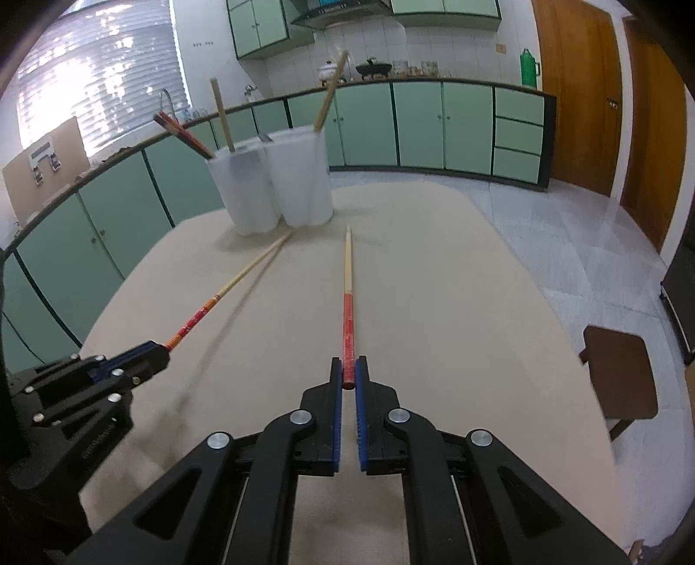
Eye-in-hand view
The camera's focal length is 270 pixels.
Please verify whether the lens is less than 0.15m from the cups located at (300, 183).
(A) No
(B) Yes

A

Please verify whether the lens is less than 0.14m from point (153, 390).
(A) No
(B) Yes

A

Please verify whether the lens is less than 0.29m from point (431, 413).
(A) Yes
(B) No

A

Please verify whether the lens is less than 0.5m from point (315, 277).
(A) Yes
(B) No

A

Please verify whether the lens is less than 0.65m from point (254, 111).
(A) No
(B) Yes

A

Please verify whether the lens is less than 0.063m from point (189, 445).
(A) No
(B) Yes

A

